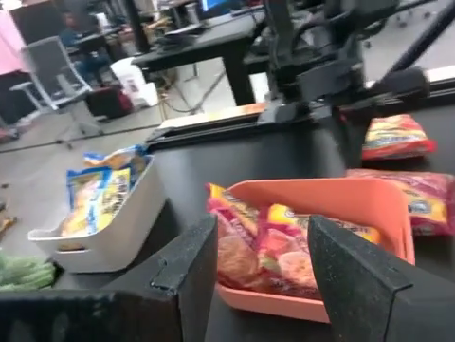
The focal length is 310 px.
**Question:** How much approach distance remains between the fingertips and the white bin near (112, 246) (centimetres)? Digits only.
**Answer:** 26.1

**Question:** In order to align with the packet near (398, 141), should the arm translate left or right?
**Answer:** right

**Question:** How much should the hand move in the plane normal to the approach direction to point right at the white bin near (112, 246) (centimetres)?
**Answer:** left by 17.9, then down by 18.0

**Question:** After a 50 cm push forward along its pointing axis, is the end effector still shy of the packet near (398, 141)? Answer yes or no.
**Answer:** No.

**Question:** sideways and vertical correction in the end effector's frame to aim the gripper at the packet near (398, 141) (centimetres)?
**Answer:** right by 22.8, then down by 5.3

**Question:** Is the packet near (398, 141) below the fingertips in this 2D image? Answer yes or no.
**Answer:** No.

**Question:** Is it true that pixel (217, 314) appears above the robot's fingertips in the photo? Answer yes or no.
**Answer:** No.

